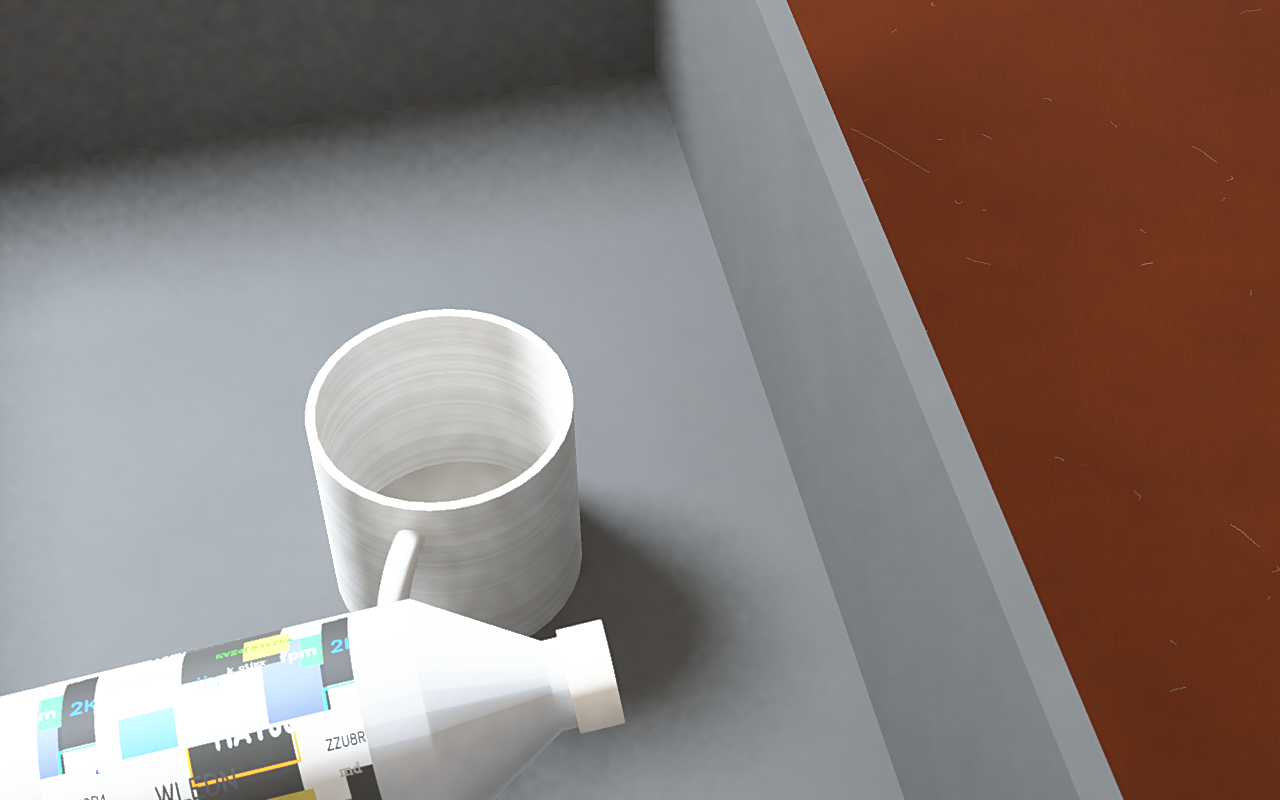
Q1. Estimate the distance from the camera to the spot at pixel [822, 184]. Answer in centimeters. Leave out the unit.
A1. 68

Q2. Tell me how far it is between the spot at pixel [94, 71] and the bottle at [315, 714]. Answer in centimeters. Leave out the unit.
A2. 43

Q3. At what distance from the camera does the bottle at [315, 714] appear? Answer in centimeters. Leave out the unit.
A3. 57

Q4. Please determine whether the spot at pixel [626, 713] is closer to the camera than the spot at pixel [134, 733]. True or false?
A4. false

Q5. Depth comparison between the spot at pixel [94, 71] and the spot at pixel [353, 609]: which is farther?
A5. spot at pixel [94, 71]

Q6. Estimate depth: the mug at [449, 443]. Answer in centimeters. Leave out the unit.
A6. 80

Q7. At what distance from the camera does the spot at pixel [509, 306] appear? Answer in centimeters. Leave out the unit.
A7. 86

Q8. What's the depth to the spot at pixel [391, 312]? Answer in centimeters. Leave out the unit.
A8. 86

